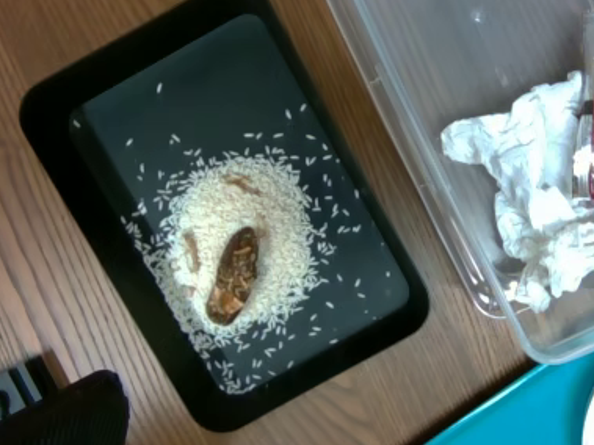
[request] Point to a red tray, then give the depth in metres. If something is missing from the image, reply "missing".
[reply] missing
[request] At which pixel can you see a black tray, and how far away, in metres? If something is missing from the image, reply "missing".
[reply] (159, 102), 0.388 m
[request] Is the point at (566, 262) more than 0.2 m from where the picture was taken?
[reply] Yes
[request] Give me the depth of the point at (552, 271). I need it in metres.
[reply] The camera is 0.312 m from the point at (552, 271).
